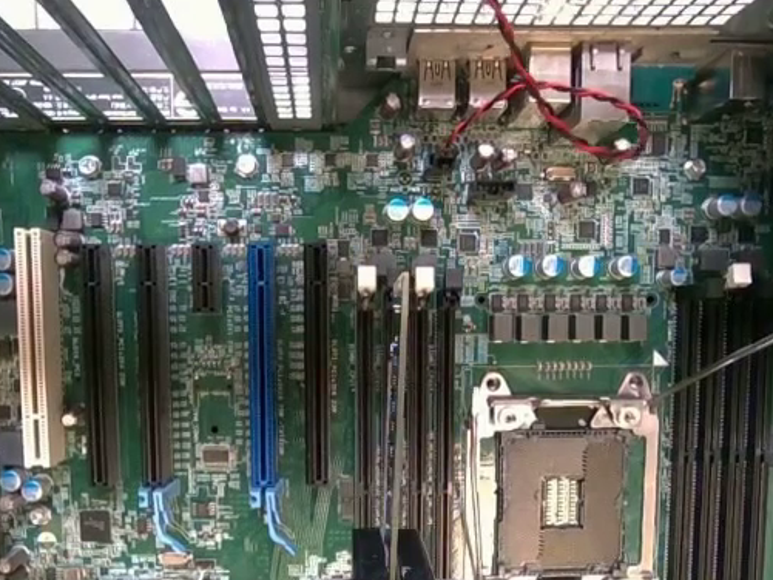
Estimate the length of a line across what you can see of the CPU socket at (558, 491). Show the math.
Actual size: about 6.4 cm
Endpoints: (499, 491), (658, 491)
Size in pixels = 658 - 499 = 159 px
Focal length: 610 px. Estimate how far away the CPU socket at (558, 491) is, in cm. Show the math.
Distance from the camera = focal length * actual size / size in pixels = 610 * 6.4 / 159 = 24.6 cm
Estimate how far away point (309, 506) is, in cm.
23.8
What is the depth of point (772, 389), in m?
0.234
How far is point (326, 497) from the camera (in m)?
0.237
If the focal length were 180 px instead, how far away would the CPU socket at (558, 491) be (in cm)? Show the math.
Distance from the camera = focal length * actual size / size in pixels = 180 * 6.4 / 159 = 7.2 cm
